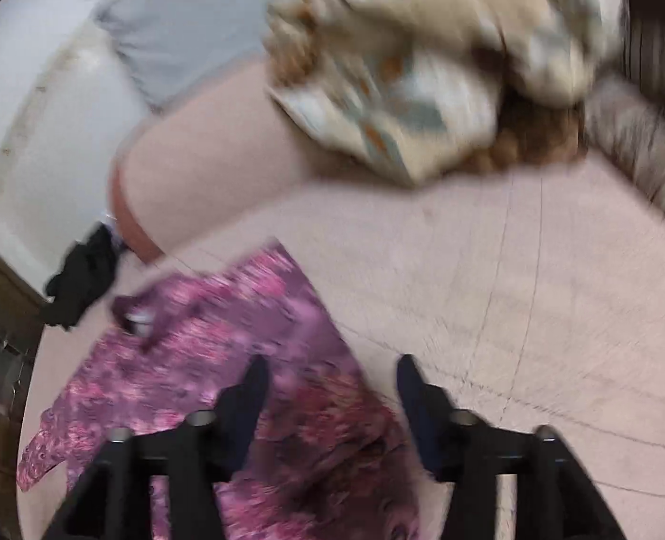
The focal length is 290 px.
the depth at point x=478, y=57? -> 216 millimeters
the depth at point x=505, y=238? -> 259 millimeters
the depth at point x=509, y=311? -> 214 millimeters
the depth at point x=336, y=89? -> 338 millimeters
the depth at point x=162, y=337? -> 312 millimeters
